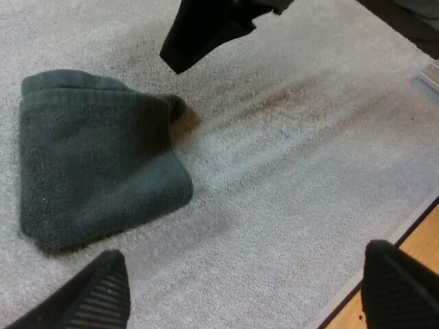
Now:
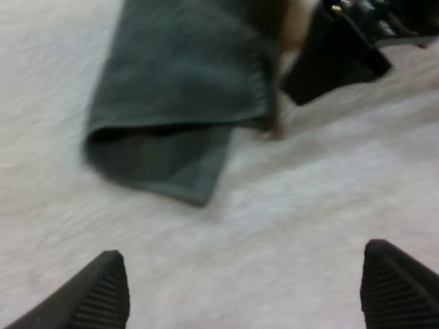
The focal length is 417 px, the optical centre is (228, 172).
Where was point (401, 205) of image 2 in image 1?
[224, 273]
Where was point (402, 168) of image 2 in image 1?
[219, 239]
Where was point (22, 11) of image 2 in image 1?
out of view
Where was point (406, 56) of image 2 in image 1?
[206, 139]
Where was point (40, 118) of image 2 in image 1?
out of view
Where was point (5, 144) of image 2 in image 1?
out of view
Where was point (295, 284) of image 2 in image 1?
out of view
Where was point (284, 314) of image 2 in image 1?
out of view
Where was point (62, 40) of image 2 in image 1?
out of view
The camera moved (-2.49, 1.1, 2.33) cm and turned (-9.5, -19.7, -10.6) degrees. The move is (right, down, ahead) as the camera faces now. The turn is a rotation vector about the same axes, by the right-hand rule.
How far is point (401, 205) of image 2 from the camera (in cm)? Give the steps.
Match in image 1: (224, 273)
Lens distortion: small
With the camera's turn undone = (224, 273) rotated by (9.5, 19.7, 10.6) degrees = (357, 216)
Shift in x = 357 - 401 = -44 px
Pixels from centre = 357 - 228 = 129 px
Depth = (focal length × move right - pixels from centre × move ahead) / shift = (417 × (-2.49) - 129 × 2.33) / (-44) = (-1038.33 - 300.57) / (-44) = -1338.9 / (-44) = 30.4 cm
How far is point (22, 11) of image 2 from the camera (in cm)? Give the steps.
Match in image 1: out of view, so can't triangulate
Depth by eye ≈ 38.3 cm
